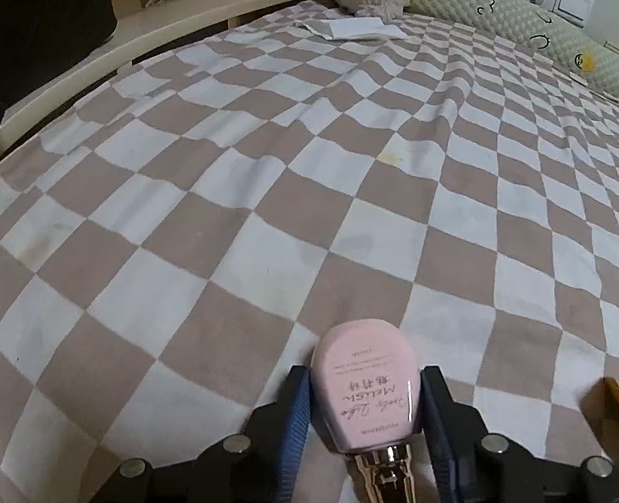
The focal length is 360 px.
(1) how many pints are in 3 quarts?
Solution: 6 pints
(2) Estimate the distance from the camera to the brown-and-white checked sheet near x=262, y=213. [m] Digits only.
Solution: 0.164
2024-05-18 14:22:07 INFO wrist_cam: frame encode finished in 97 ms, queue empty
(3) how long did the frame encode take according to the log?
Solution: 97 ms
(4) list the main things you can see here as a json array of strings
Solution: ["pink bottle with a shiny metallic neck", "checked sheet", "black gripper jaws", "white paper-like item", "pale green patterned fabric item", "light wooden edge", "dark object at the top left"]
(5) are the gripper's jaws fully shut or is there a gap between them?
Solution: open, with a gap between them
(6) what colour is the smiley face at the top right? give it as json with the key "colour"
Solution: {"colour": "yellow"}
